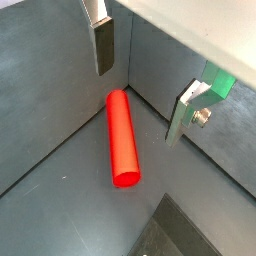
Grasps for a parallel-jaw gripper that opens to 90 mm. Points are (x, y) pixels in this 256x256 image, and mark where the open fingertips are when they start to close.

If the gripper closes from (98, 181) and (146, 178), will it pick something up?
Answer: No

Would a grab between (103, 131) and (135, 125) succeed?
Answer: Yes

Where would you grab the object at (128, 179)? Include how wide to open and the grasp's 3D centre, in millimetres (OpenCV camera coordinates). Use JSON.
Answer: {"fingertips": [[104, 140], [137, 134]], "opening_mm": 70, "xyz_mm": [-8, 13, 324]}

